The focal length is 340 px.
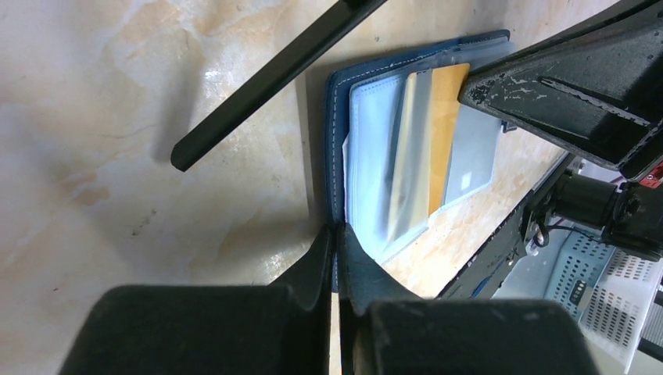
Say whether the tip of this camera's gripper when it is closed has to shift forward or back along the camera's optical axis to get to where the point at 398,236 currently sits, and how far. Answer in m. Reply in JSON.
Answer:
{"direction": "forward", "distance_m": 0.026}

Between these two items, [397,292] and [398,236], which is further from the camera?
[398,236]

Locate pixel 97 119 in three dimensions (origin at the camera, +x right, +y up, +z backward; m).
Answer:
(-0.057, 0.016, -0.079)

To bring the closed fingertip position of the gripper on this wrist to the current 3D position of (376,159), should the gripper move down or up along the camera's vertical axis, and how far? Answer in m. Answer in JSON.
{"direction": "up", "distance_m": 0.031}

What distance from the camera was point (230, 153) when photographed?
10.7 cm

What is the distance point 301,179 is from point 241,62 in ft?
0.162

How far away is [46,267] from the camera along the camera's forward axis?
8.2 cm

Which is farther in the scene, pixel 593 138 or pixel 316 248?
pixel 593 138

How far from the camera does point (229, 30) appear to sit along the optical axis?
0.306 ft

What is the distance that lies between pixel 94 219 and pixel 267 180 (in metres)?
0.052

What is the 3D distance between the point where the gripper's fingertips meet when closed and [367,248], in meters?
0.019

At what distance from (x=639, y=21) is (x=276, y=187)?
0.515 feet

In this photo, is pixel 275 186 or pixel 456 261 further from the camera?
pixel 456 261

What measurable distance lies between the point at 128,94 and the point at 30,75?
18 millimetres

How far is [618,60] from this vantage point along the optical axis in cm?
14.1

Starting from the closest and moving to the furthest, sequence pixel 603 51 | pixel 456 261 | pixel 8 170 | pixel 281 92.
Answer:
pixel 8 170 → pixel 281 92 → pixel 603 51 → pixel 456 261

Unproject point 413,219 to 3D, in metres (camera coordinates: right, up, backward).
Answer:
(0.041, -0.017, -0.179)

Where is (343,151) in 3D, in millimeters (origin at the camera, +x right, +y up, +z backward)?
(2, 13, -124)

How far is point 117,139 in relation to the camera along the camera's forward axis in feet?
0.273

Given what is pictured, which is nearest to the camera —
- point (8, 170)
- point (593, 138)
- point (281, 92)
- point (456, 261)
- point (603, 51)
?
point (8, 170)

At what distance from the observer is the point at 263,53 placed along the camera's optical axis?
10.2cm

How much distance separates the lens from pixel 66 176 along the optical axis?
79 millimetres

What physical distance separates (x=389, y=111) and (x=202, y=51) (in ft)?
0.235

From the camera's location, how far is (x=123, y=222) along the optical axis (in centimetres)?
9.1

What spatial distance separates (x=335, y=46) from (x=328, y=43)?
0.047 m

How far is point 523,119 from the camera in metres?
0.166

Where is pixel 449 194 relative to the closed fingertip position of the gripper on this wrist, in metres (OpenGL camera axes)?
(0.070, 0.015, -0.060)
